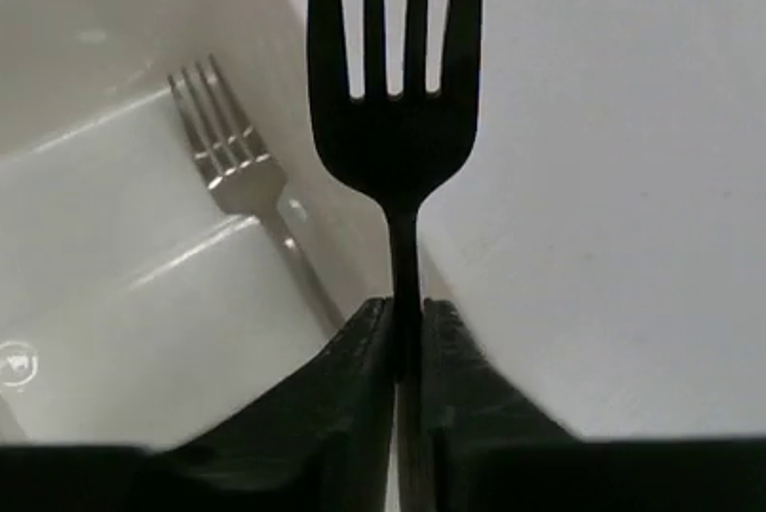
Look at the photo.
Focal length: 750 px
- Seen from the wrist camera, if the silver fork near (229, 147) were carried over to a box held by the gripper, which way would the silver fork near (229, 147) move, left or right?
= right
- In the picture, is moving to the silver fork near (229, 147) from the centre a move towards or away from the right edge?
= away from
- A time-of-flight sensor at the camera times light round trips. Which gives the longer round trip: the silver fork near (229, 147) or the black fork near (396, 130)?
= the silver fork
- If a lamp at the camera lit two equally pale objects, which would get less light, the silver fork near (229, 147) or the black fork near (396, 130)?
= the silver fork
